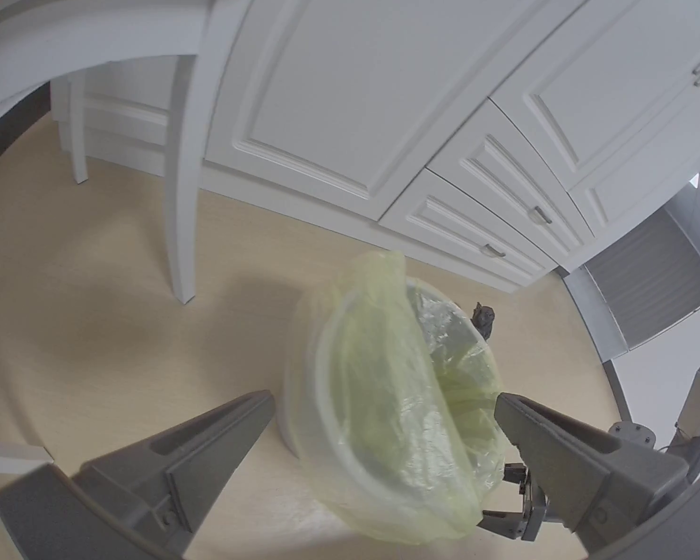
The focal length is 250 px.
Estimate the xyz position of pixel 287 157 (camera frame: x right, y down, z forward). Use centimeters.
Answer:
(-12.4, -23.2, 43.6)

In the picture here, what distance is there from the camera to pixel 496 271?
0.792 metres

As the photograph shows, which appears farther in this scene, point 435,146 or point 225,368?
point 435,146

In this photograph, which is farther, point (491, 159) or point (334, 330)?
point (491, 159)

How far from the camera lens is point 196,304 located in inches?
14.49

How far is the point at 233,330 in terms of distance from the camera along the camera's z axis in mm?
378

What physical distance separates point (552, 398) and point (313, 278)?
1023mm

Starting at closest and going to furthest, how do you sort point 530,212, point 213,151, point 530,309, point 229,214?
point 213,151 < point 229,214 < point 530,212 < point 530,309

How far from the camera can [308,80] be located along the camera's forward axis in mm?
318

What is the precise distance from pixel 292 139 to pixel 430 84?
0.844ft

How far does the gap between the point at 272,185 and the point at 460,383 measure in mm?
496

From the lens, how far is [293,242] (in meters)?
0.540

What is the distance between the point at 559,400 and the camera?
0.735 meters

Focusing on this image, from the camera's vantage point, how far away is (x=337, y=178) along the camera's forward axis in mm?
482

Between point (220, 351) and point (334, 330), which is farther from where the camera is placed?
point (220, 351)

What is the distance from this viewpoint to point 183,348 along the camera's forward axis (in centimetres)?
32.4

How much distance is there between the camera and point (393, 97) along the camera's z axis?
0.343 metres

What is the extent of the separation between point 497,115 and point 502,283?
2.399ft

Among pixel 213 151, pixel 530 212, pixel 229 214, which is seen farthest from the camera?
pixel 530 212

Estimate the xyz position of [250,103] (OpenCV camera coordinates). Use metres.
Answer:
(-0.174, -0.289, 0.342)

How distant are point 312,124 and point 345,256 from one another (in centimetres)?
30.9

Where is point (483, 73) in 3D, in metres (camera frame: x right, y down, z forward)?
(0.209, -0.346, 0.289)

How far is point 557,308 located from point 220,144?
1.983m
